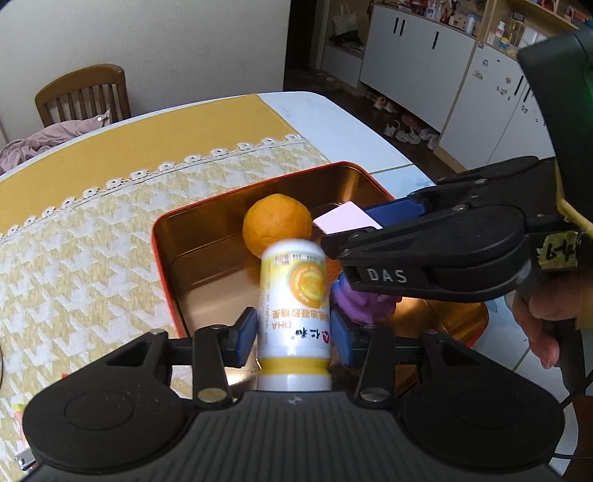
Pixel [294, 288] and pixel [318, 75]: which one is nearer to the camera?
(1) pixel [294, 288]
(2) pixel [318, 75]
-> (1)
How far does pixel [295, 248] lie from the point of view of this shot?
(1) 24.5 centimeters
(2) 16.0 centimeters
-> (2)
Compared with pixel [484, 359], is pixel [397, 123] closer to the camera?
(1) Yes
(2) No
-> (2)
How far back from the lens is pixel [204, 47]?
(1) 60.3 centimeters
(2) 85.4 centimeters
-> (2)
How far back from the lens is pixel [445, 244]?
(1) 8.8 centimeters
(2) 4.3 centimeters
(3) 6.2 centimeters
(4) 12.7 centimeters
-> (1)
